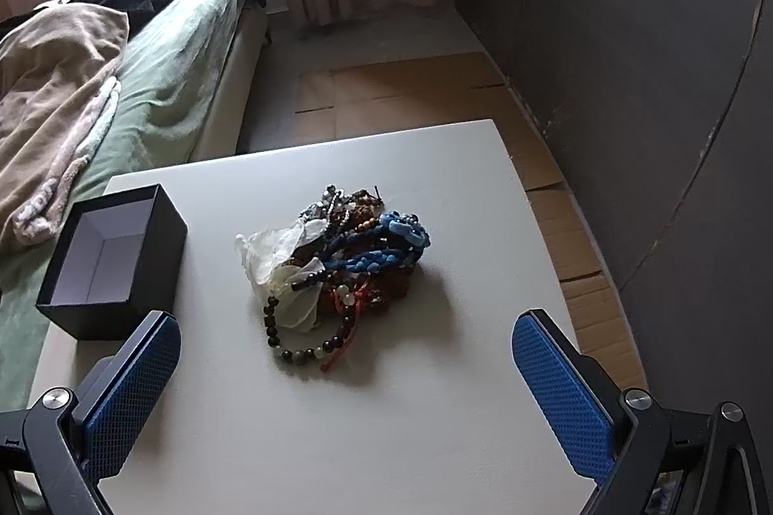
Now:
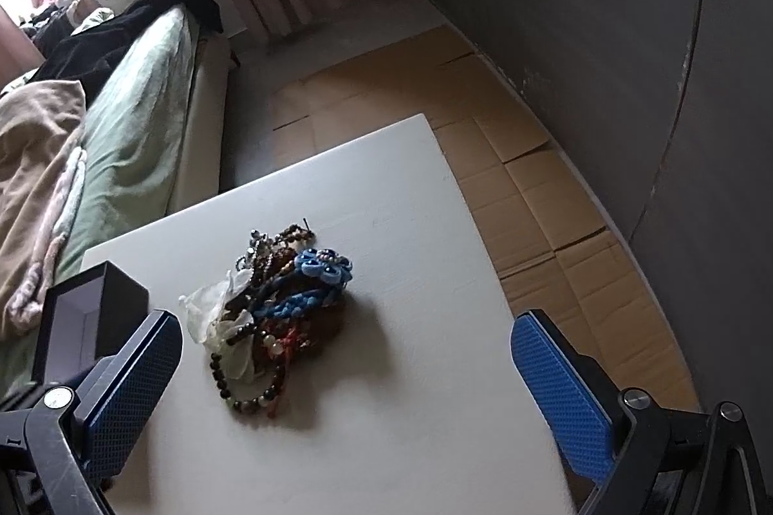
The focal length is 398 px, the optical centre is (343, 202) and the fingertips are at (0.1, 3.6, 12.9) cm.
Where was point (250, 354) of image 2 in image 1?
[315, 302]
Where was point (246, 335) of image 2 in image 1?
[316, 282]
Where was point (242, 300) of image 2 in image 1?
[313, 248]
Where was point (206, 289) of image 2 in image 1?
[266, 233]
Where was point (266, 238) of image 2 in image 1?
[341, 195]
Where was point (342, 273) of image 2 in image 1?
[425, 238]
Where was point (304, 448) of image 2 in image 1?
[356, 405]
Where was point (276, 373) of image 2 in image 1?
[343, 324]
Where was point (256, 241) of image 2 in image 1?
[331, 195]
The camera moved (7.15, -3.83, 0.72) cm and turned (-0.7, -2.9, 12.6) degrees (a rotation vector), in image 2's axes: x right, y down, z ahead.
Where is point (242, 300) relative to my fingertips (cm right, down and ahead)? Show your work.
Match in image 1: (313, 248)
Lens distortion: small
Corrected for the turn = (313, 248) rotated by (0.7, 2.9, -12.6) degrees = (343, 246)
Parallax in x = 343 − 242 = 101 px
Pixels from centre = 343 − 343 = 0 px
Depth = (focal length × move right − pixels from centre × move ahead) ÷ parallax = (398 × 7.15 − 0 × 0.72) ÷ 101 = (2845.7 − 0) ÷ 101 = 2845.7 ÷ 101 = 28.2 cm
Right of the camera ≈ -7.5 cm
Down from the camera ≈ 7.3 cm
Offset = (right, down, depth) − fingertips = (-7.5, 7.3, 28.2) − (0.1, 3.6, 12.9) = (-7.6, 3.7, 15.3) cm
Would the fingertips close on that exact spot? no
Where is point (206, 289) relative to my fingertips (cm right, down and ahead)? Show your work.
Match in image 1: (266, 233)
Lens distortion: too large to triangulate
Estimated depth ≈ 29.8 cm
Right of the camera ≈ -11.0 cm
Down from the camera ≈ 6.9 cm
Offset = (right, down, depth) − fingertips = (-11.0, 6.9, 29.8) − (0.1, 3.6, 12.9) = (-11.1, 3.3, 16.9) cm
Would the fingertips close on that exact spot? no
